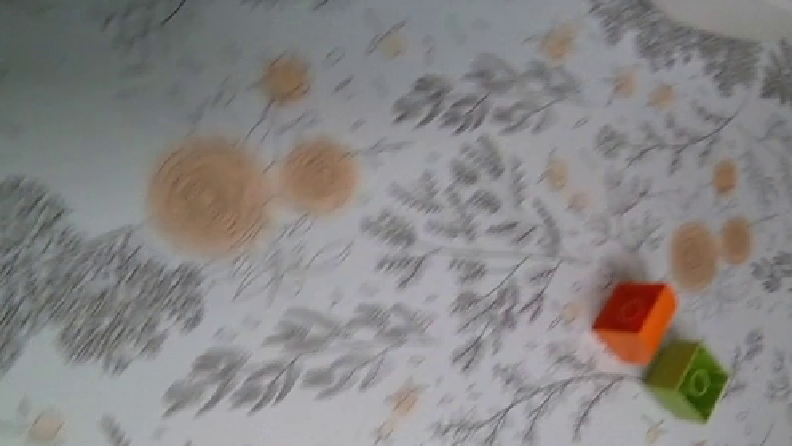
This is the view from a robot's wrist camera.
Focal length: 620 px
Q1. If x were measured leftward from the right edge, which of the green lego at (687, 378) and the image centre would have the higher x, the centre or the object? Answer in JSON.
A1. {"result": "the centre"}

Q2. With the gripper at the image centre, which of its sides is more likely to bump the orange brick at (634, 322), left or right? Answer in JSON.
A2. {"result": "right"}

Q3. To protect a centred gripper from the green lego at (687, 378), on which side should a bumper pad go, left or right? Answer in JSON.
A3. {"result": "right"}

